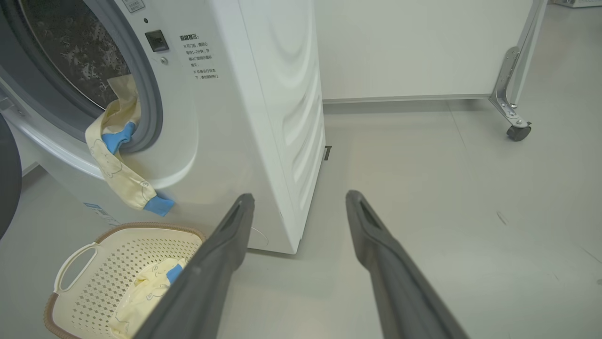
The spot at (534, 258) or the white wall panel at (414, 47), which one's closer? Answer in JSON. Answer: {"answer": "spot at (534, 258)"}
the depth at the caster at (517, 129) in m? Answer in JSON. Answer: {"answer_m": 0.695}
In this photo, does the spot at (358, 173) lie less than 0.4 m from the point the shot was taken from? Answer in JSON. Answer: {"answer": false}
Which object has the greater depth, the spot at (312, 242) or the spot at (439, 93)? Answer in JSON. Answer: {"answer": "spot at (439, 93)"}
From where the camera stands, is the spot at (73, 190) or the spot at (457, 63) closer? Answer in JSON. Answer: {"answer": "spot at (73, 190)"}
Could you estimate how far the spot at (438, 210) is from the camera in m? Answer in JSON. Answer: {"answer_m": 0.585}
How much is the distance from the caster at (517, 129) to the white wall panel at (414, 47) in m? Answer in JSON. Answer: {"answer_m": 0.410}
